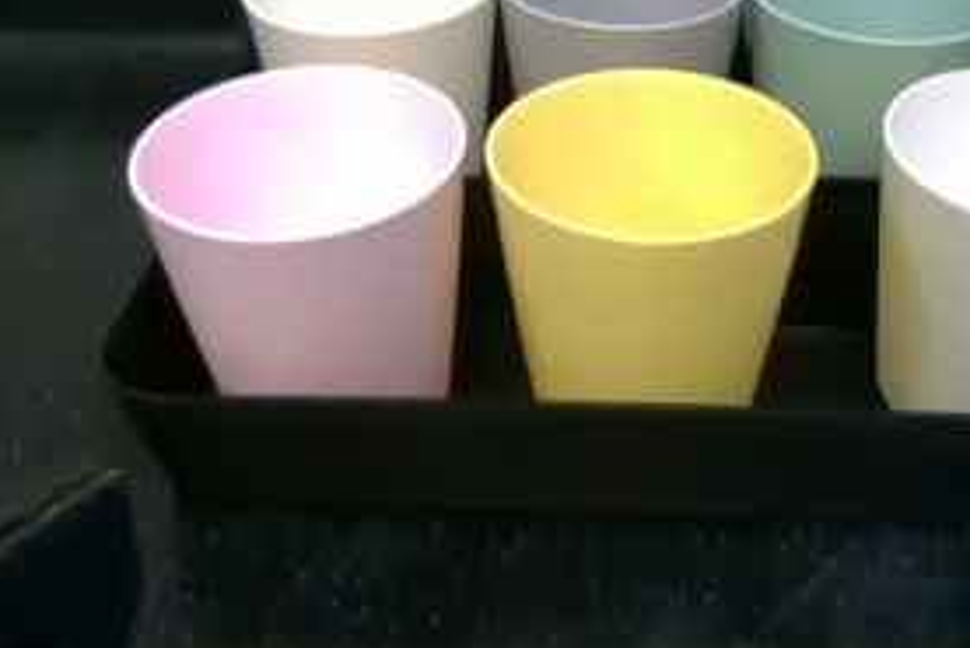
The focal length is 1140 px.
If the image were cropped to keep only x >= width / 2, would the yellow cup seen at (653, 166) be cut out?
No
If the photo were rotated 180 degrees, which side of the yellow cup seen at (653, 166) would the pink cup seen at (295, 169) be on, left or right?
Right
